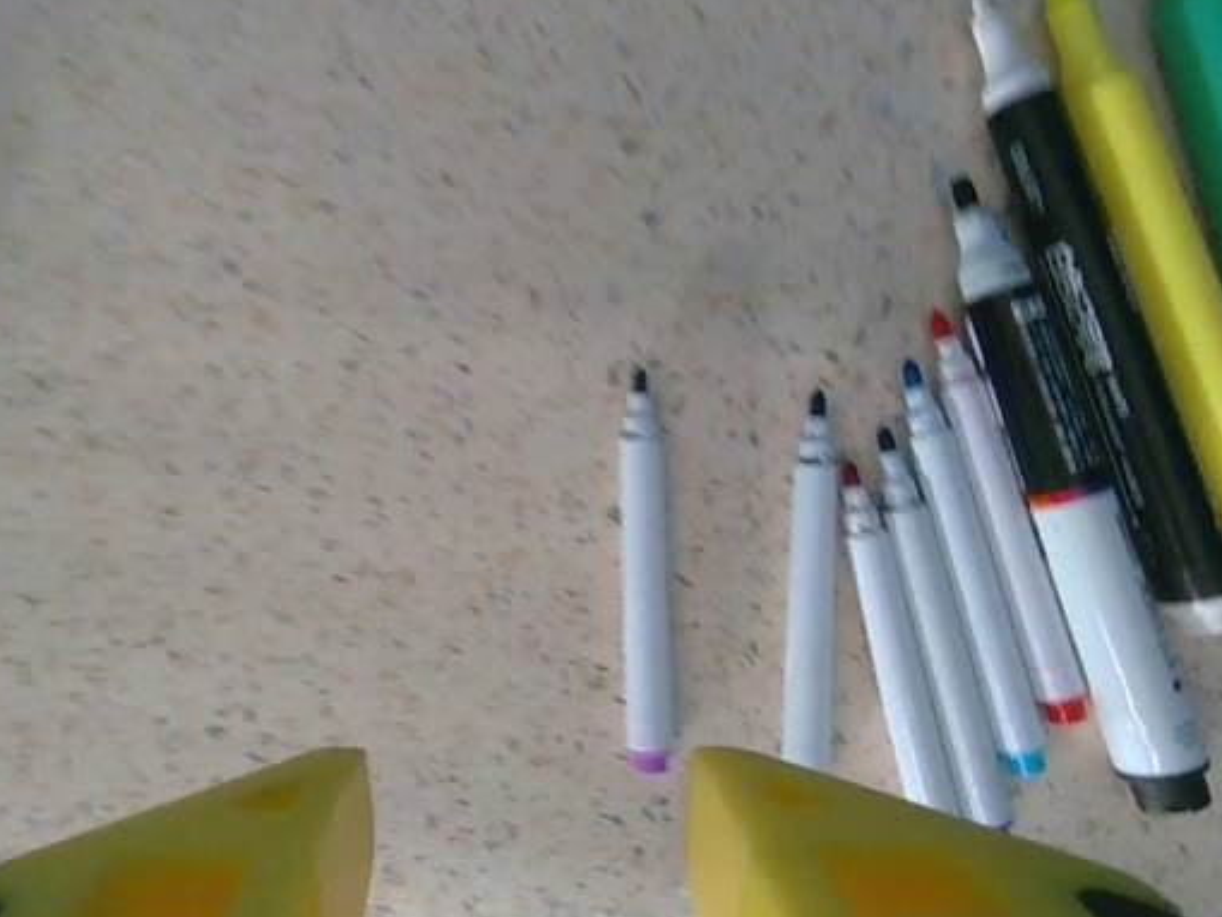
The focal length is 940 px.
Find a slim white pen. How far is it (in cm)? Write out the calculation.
Pixel: (642, 459)
Edge pixels: (641, 370), (652, 771)
Span in the image = sqrt((652 - 641)^2 + (771 - 370)^2) = 401 px
Physical span ≈ 8.9 cm
Distance = focal length * physical span / span in the image = 940 * 8.9 / 401 = 20.9 cm
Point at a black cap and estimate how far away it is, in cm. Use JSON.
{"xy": [1187, 790], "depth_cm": 17.8}
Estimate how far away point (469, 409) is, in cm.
21.9
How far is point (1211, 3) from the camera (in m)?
0.18
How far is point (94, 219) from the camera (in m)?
0.24
